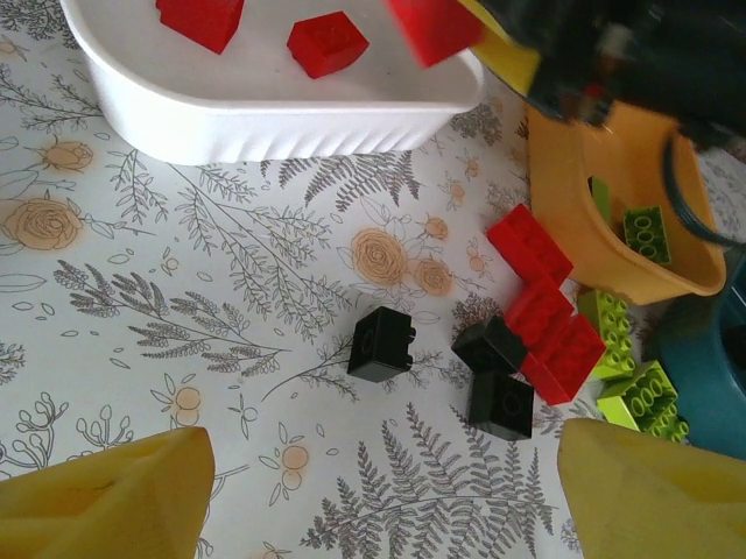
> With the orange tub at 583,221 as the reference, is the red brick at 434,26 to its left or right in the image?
left
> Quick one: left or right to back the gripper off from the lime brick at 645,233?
left
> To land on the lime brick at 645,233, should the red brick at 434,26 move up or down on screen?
down
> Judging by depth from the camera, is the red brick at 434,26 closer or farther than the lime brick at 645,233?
closer
